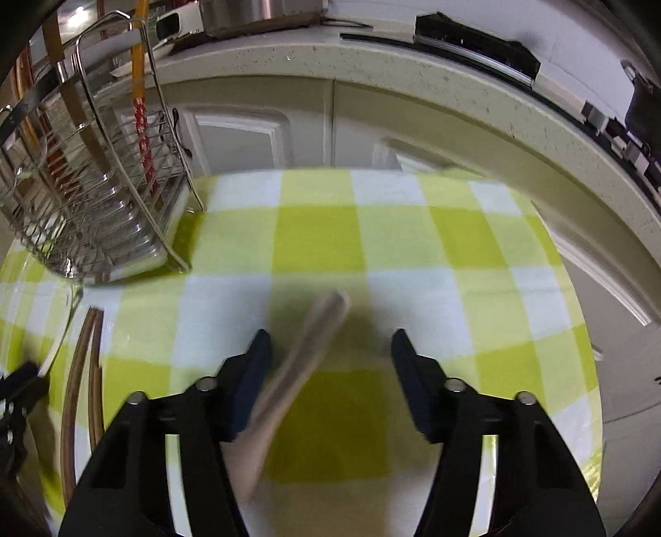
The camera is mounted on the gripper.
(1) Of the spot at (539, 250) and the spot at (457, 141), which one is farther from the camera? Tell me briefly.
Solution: The spot at (457, 141), I'd say.
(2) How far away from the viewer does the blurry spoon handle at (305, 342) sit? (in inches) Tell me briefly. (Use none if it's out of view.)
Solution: Close to 5.0 in.
